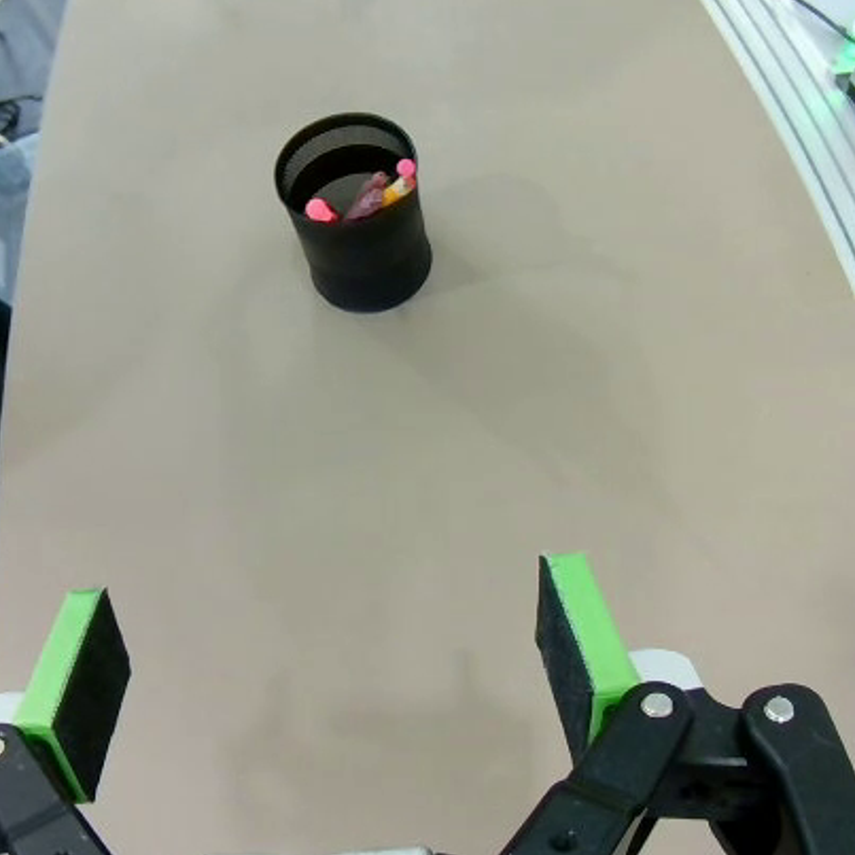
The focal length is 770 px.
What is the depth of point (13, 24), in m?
2.390
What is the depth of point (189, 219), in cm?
56.3
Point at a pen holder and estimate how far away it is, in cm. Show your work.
Position in the image: (368, 262)
Edges: (337, 115), (368, 310)
Size in the image = √((368 - 337)² + (310 - 115)²) = 197 px
Physical size ≈ 12.4 cm
Depth = focal length × physical size / size in the image = 770 × 12.4 / 197 = 48.5 cm
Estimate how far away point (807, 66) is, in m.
0.662
